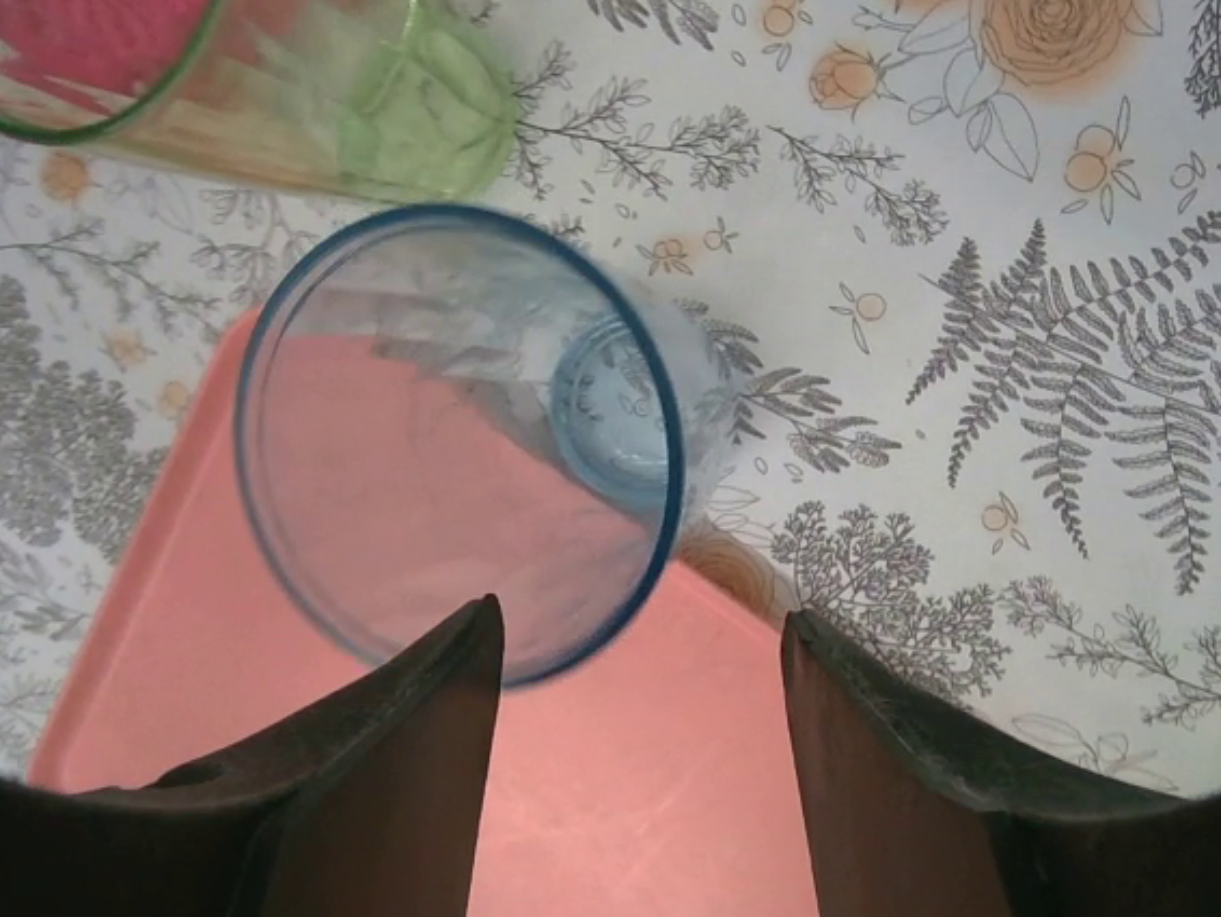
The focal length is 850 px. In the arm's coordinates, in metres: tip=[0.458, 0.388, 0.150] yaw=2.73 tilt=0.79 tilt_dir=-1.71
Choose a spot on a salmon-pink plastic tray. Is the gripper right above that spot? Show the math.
Salmon-pink plastic tray: at (643, 894)
Where the gripper would land: (753, 529)
Offset right in the picture: about -0.036 m
Offset up in the picture: about -0.132 m
Picture right, in the arm's axes = (cos(yaw), sin(yaw)) = (cos(2.73), sin(2.73)) = (-0.916, 0.400)
Picture up, in the arm's axes = (-sin(yaw), cos(yaw)) = (-0.400, -0.916)
Move = offset right * picture right + offset up * picture up = -0.036 * (-0.916, 0.400) + (-0.132) * (-0.400, -0.916) = (0.086, 0.107) m
New position = tip + move = (0.458, 0.388) + (0.086, 0.107) = (0.544, 0.495) m
Distance to move = sqrt(0.086^2 + 0.107^2) = 0.137 m
Lined up (within 0.02 m)? 0.137 >= 0.02, so no
